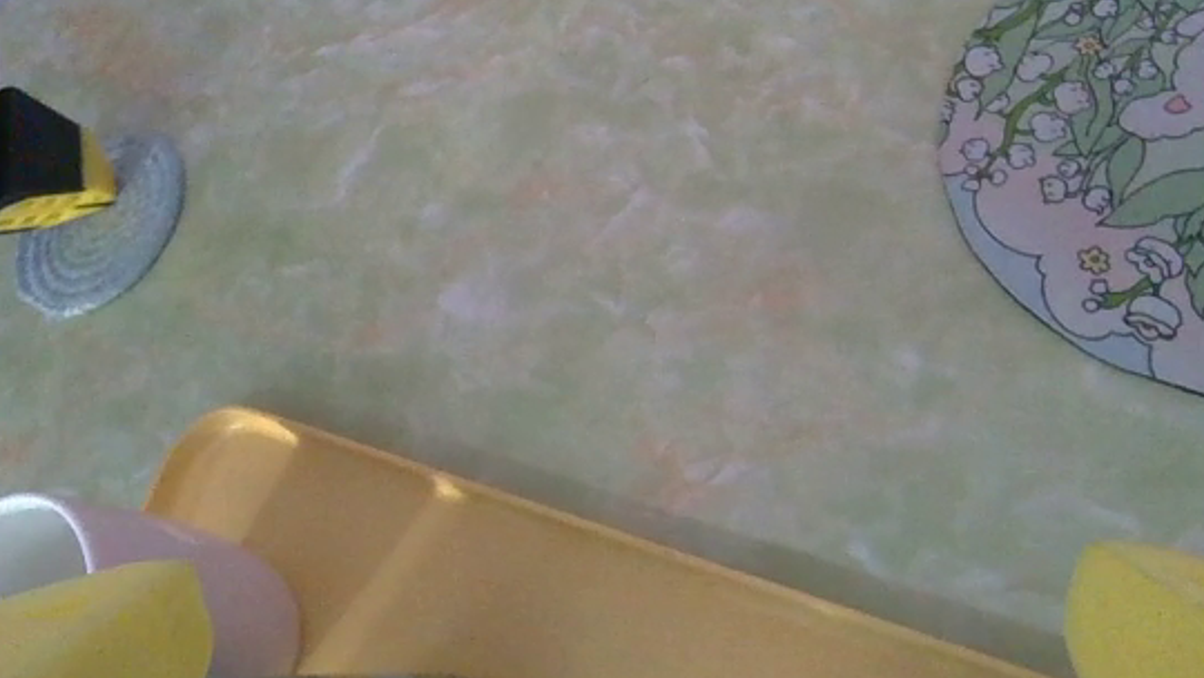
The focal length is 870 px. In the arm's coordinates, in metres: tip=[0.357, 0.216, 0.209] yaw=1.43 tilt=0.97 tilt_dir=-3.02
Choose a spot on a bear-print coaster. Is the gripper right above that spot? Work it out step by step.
Bear-print coaster: at (1135, 112)
Spot straight below the gripper: (873, 660)
Error right in the picture ≈ 0.111 m
Error up in the picture ≈ 0.161 m
Picture right, in the arm's axes = (cos(yaw), sin(yaw)) = (cos(1.43), sin(1.43)) = (0.140, 0.990)
Picture up, in the arm's axes = (-sin(yaw), cos(yaw)) = (-0.990, 0.140)
Move = error right × picture right + error up × picture up = 0.111 × (0.140, 0.990) + 0.161 × (-0.990, 0.140) = (-0.144, 0.132) m
New position = tip + move = (0.357, 0.216) + (-0.144, 0.132) = (0.213, 0.348) m
Distance to move = √((-0.144)² + 0.132²) = 0.195 m
Lined up (within 0.02 m)? 0.195 ≥ 0.02, so no
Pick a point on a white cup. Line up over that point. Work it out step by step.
White cup: at (30, 540)
Spot straight below the gripper: (873, 660)
Error right in the picture ≈ -0.237 m
Error up in the picture ≈ 0.038 m
Picture right, in the arm's axes = (cos(yaw), sin(yaw)) = (cos(1.43), sin(1.43)) = (0.140, 0.990)
Picture up, in the arm's axes = (-sin(yaw), cos(yaw)) = (-0.990, 0.140)
Move = error right × picture right + error up × picture up = -0.237 × (0.140, 0.990) + 0.038 × (-0.990, 0.140) = (-0.071, -0.229) m
New position = tip + move = (0.357, 0.216) + (-0.071, -0.229) = (0.286, -0.013) m
Distance to move = √((-0.071)² + (-0.229)²) = 0.240 m
Already lined up (within 0.02 m)? 0.240 ≥ 0.02, so no
